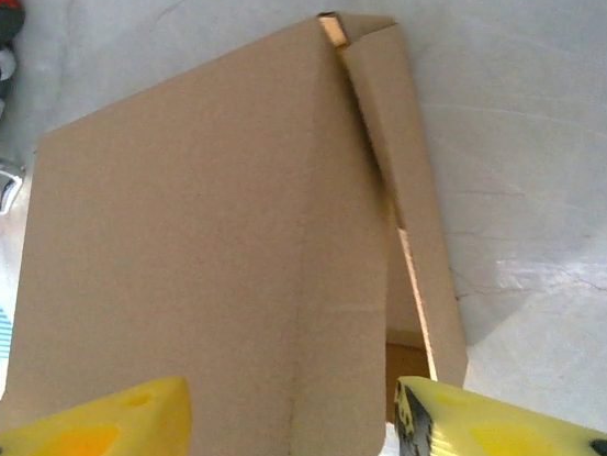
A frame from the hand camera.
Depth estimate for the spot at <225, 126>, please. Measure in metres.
The camera is 0.134 metres from the spot at <225, 126>.
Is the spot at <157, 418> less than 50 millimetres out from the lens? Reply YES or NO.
NO
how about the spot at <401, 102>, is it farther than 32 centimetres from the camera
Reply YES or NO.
NO
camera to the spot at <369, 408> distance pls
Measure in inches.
5.6 inches from the camera.
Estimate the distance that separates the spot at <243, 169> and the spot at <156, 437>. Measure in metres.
Estimated: 0.078 metres.
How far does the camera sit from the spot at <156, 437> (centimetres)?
About 7.1 centimetres from the camera.
